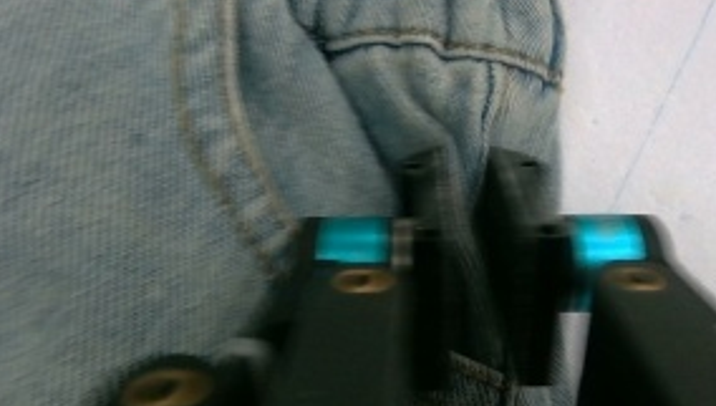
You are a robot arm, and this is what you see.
Question: Which is farther away in this picture, the point at <495, 187> or the point at <636, 23>? Reply in plain English.
Answer: Between the point at <495, 187> and the point at <636, 23>, the one lying at greater depth is the point at <636, 23>.

Question: distance from camera to the point at <11, 13>, in meters? Roughly is fine. Reply in plain English.
Answer: The z-distance from the camera to the point at <11, 13> is 0.15 m.

Question: Find the distance between the point at <676, 114> and the camera. Use meters. Roughly is fine. Reply in plain English.
Answer: The picture puts the point at <676, 114> at a depth of 0.12 m.

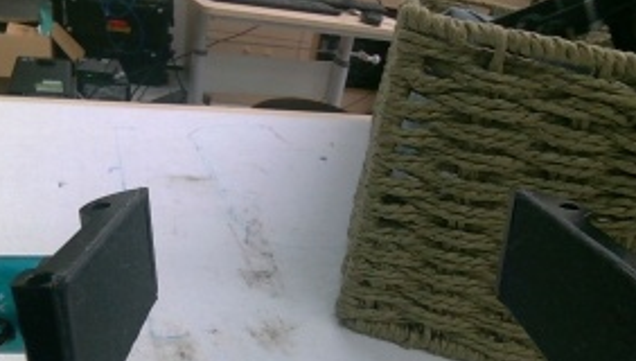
Question: Which is farther away in this picture, the point at <610, 95> or the point at <274, 280>? Reply in plain English.
Answer: Between the point at <610, 95> and the point at <274, 280>, the one lying at greater depth is the point at <274, 280>.

Question: distance from camera to the point at <255, 350>, in meters? Roughly is fine. Reply in plain English.
Answer: The z-distance from the camera to the point at <255, 350> is 0.18 m.

Question: Find the distance between the point at <274, 75> and the camera. Use meters. Roughly is fine. Reply in plain English.
Answer: The picture puts the point at <274, 75> at a depth of 1.94 m.

